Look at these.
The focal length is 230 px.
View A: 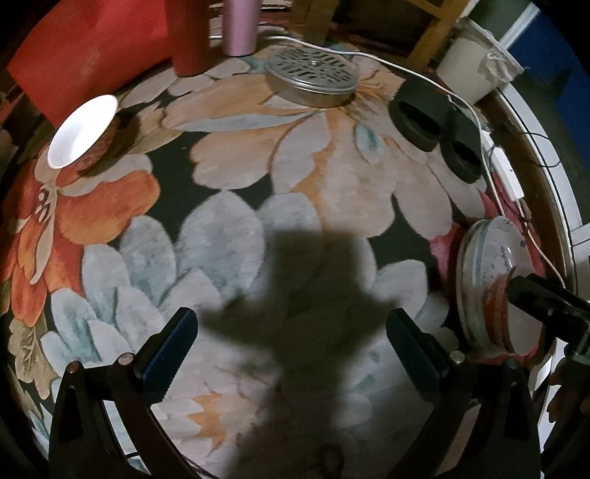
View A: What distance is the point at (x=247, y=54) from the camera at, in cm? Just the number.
29
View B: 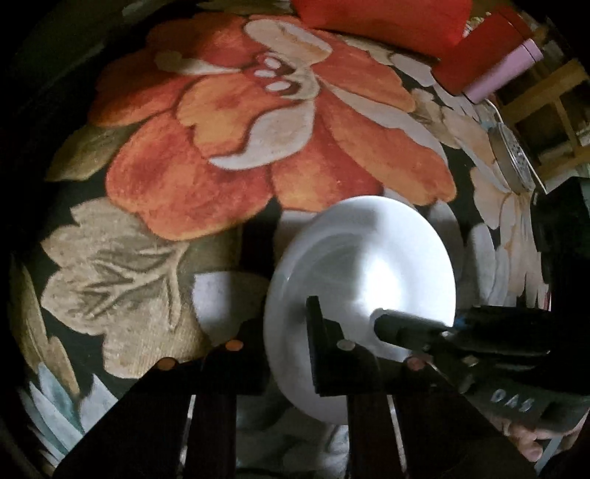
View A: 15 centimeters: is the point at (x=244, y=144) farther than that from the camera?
Yes
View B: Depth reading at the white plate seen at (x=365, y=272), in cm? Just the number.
14
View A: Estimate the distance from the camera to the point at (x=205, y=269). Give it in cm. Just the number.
19
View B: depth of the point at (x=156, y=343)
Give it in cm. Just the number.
11
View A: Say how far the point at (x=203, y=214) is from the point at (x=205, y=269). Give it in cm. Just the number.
5
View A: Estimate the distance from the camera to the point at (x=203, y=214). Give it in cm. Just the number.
20
